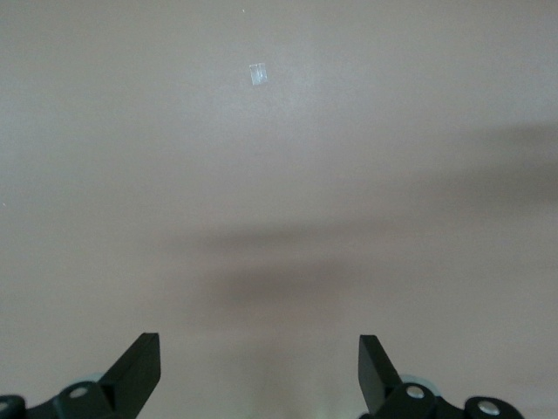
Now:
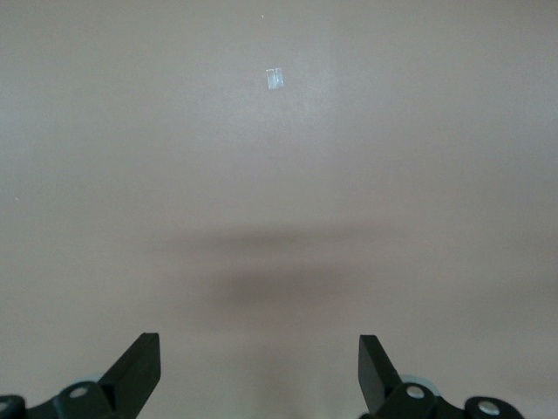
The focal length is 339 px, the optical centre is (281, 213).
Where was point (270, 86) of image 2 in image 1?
[254, 82]
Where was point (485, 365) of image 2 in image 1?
[482, 356]
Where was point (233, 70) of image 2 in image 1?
[215, 67]
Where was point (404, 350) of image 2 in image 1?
[400, 344]
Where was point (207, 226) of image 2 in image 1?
[196, 225]
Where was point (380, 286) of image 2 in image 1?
[373, 281]
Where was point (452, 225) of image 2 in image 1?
[444, 217]
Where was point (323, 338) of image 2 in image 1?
[317, 334]
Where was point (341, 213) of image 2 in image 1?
[331, 208]
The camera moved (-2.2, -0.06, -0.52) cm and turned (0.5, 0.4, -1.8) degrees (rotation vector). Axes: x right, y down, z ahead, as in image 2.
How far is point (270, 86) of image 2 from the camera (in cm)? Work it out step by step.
Same point in image 1: (254, 82)
Lens distortion: small
With the camera's turn undone = (254, 82) rotated by (-0.5, -0.4, 1.8) degrees = (256, 85)
Shift in x = 256 − 270 = -14 px
Pixels from centre = 256 − 281 = -25 px
Depth = (focal length × move right − pixels from centre × move ahead) ÷ shift = (339 × (-2.2) − (-25) × (-0.52)) ÷ (-14) = (-745.8 − 13) ÷ (-14) = -758.8 ÷ (-14) = 54.2 cm
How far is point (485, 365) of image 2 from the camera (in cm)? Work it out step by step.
Same point in image 1: (482, 356)
Lens distortion: small
With the camera's turn undone = (482, 356) rotated by (-0.5, -0.4, 1.8) degrees = (475, 365)
Shift in x = 475 − 485 = -10 px
Pixels from centre = 475 − 281 = 194 px
Depth = (focal length × move right − pixels from centre × move ahead) ÷ shift = (339 × (-2.2) − 194 × (-0.52)) ÷ (-10) = (-745.8 − (-100.88)) ÷ (-10) = -644.92 ÷ (-10) = 64.5 cm
